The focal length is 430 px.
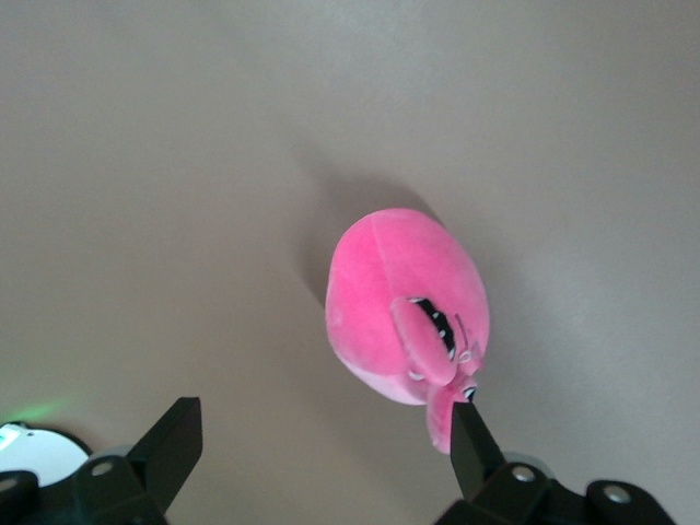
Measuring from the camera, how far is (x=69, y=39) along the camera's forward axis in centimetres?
42.5

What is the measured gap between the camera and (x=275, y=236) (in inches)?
18.13

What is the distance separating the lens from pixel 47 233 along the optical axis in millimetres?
498

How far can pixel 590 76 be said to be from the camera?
0.373 m

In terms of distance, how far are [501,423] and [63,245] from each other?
0.558 metres

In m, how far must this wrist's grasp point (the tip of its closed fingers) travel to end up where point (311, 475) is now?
0.447

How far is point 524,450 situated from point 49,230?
62.0 cm

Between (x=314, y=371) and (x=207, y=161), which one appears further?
(x=314, y=371)

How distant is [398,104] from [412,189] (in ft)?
0.270

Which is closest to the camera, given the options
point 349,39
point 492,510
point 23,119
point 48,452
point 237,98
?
point 492,510

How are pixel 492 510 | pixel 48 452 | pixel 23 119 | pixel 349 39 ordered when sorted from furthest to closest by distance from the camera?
pixel 48 452
pixel 23 119
pixel 349 39
pixel 492 510

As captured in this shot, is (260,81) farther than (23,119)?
No

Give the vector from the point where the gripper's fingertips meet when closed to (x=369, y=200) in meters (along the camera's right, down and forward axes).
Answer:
(0.027, -0.130, 0.270)

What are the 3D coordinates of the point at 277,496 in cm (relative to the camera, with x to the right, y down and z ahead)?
(-10.3, 31.2, 57.5)

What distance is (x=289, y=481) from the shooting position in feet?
1.849

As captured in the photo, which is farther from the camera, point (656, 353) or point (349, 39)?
point (656, 353)

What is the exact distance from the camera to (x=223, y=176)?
0.447 m

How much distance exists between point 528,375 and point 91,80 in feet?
1.851

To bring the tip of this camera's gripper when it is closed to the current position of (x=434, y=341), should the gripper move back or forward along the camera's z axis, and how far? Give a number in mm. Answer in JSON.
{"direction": "forward", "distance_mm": 114}

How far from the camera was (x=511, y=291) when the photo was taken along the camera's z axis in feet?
1.456

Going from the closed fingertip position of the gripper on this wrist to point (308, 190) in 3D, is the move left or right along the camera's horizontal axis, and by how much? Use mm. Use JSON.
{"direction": "left", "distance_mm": 35}

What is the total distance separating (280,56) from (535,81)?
9.36 inches

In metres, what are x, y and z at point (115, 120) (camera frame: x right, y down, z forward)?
(-0.251, -0.155, 0.444)

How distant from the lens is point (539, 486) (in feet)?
0.329

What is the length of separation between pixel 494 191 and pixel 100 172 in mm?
423

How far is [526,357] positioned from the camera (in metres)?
0.464

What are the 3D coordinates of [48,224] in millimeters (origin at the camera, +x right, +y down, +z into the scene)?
(-358, -50, 494)
